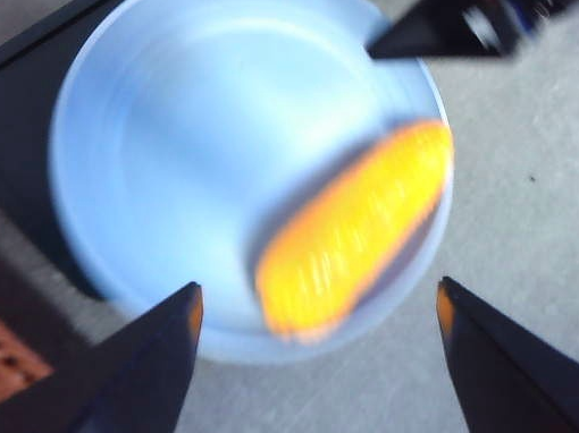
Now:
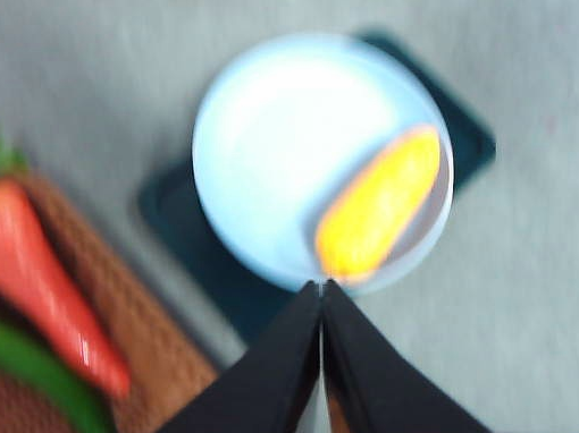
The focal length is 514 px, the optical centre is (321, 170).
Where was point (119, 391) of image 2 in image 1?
out of view
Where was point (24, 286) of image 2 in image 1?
out of view
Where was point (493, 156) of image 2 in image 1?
hidden
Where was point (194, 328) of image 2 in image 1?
[9, 274]
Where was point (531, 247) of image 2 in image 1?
hidden
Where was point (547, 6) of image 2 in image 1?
out of view
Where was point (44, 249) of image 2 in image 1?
out of view
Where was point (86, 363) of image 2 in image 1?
out of view
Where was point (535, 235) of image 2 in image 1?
hidden
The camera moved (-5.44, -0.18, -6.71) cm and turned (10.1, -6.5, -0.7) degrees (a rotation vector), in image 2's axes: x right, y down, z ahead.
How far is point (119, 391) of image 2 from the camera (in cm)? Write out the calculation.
Match in image 1: out of view, so can't triangulate
Estimated depth ≈ 31.9 cm
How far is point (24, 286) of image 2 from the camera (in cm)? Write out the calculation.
Match in image 1: out of view, so can't triangulate
Estimated depth ≈ 30.1 cm
